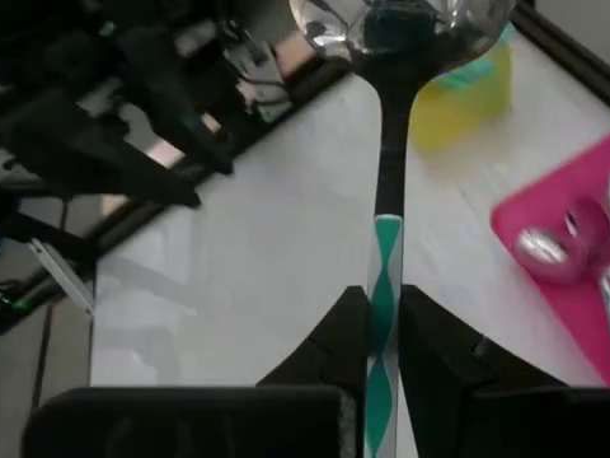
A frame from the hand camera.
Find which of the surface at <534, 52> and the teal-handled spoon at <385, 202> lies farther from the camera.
the surface at <534, 52>
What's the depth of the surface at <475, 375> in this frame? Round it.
about 6 cm
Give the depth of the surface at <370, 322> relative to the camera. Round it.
about 9 cm
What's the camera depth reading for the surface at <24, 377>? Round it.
about 239 cm
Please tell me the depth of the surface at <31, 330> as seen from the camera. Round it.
about 259 cm
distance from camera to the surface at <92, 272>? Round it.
about 74 cm
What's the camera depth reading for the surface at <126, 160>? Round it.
about 20 cm
